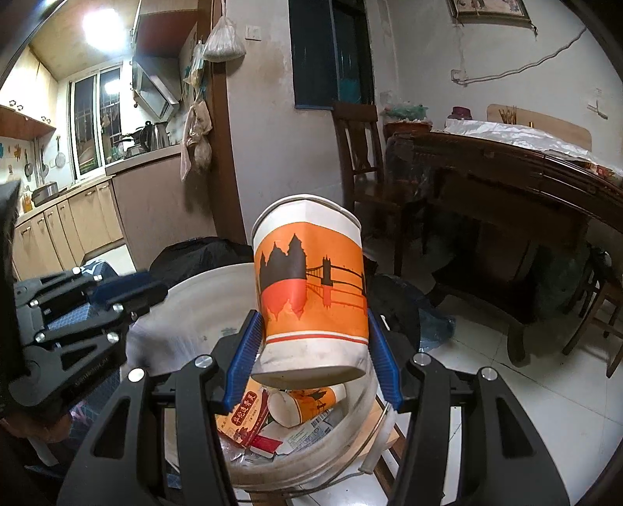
Who is nearer to the camera, point <138, 384> or point <240, 361>? Reply in plain English.
=> For point <138, 384> versus point <240, 361>, closer to the camera is point <138, 384>.
Pick the nearer of the paper cup located at <312, 288> and point <415, 238>. Reply in plain English.
=> Comparing how far the paper cup located at <312, 288> and point <415, 238> are from the camera, the nearer is the paper cup located at <312, 288>.
depth check: point <391, 62> vs point <297, 410>, which is farther
Reply in plain English.
=> Of point <391, 62> and point <297, 410>, the one farther from the camera is point <391, 62>.
Give an estimate of the distance between the paper cup located at <312, 288> and point <396, 180>. Reply in plain English.
=> A straight line from the paper cup located at <312, 288> to point <396, 180> would be 155.3cm long.
